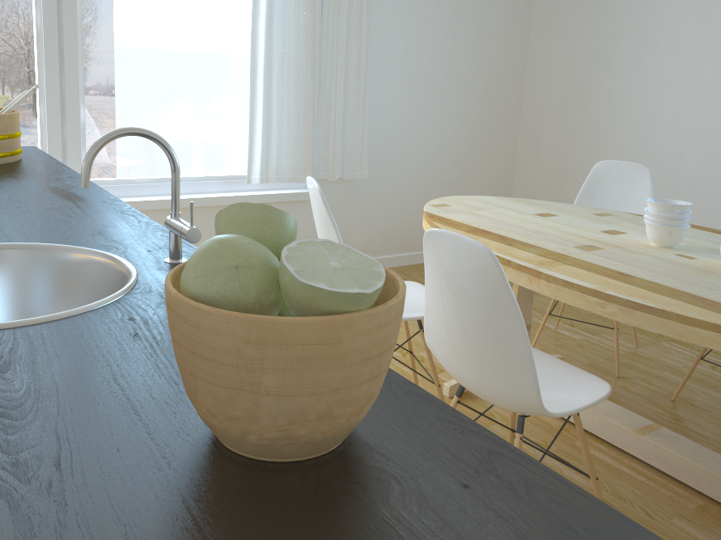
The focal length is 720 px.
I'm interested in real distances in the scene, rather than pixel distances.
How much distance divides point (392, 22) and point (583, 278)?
271 centimetres

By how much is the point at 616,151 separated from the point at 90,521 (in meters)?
4.41

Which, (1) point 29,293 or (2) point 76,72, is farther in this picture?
(2) point 76,72

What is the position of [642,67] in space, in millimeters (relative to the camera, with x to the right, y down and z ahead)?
(1678, -1208, 4215)

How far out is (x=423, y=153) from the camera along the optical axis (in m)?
4.64

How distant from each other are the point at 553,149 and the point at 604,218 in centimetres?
203

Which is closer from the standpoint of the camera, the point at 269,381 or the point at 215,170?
the point at 269,381

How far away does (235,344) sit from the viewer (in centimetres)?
53

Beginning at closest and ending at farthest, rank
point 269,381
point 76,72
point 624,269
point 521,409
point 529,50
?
point 269,381
point 521,409
point 624,269
point 76,72
point 529,50

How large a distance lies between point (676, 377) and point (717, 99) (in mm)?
1637

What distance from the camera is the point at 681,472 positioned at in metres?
2.38

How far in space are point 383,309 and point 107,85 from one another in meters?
3.36

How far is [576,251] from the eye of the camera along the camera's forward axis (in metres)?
2.34

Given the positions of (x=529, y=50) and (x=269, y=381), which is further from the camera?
(x=529, y=50)

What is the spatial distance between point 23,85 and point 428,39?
2367 mm

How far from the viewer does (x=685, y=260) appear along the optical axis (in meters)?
2.31

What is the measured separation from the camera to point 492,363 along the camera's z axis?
1.76m

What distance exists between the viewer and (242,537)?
19.9 inches

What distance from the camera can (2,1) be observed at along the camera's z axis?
3170 mm

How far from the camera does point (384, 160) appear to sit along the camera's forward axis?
4.48 meters

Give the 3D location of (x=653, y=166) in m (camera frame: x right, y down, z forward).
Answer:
(1.74, -0.62, 4.24)

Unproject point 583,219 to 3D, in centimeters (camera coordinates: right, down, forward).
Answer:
(90, -20, 289)

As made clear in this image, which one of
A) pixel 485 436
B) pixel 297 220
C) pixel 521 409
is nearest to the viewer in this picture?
pixel 485 436
